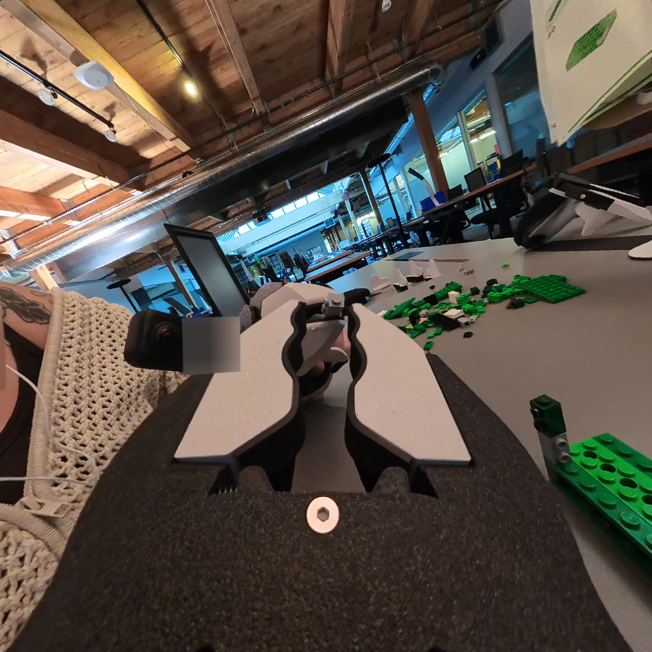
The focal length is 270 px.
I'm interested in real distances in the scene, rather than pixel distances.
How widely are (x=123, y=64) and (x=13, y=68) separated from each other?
2.956 ft

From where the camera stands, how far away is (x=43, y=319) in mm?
286

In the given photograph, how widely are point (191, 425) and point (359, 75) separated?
576.6 cm

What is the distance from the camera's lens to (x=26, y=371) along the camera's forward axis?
23.8 centimetres

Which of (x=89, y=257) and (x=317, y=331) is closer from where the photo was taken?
(x=317, y=331)

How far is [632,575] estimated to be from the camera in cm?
10.0

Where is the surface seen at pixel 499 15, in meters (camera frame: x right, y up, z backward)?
(2.536, 4.538, -4.002)

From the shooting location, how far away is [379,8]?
344.0cm

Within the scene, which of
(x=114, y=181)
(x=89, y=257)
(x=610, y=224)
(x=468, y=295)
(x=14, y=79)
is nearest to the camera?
(x=468, y=295)

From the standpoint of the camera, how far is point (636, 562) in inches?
3.94

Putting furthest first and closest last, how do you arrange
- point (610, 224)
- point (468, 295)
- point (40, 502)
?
point (610, 224)
point (468, 295)
point (40, 502)

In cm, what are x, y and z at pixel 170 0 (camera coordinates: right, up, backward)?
(-141.0, 294.7, -247.7)

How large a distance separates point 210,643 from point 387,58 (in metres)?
5.996

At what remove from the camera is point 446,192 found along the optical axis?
4763mm

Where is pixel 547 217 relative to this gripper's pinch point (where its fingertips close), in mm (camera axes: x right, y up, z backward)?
(392, 182, -341)

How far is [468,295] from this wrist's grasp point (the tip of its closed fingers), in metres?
0.346

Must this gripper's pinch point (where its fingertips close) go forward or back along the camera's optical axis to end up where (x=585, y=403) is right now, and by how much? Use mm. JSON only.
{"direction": "forward", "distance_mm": 28}

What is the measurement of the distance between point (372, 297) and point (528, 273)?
1.488ft

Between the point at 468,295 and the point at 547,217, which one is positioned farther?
the point at 547,217

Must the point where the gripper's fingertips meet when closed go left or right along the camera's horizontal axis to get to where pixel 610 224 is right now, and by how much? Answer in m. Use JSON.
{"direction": "right", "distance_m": 0.468}

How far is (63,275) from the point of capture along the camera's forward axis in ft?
16.142

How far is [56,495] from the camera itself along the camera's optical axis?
0.609 feet

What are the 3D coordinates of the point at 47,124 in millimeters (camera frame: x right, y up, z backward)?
(-3148, 2278, -3087)

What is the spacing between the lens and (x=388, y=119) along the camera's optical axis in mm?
4830

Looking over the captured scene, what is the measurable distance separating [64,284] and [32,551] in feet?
22.068
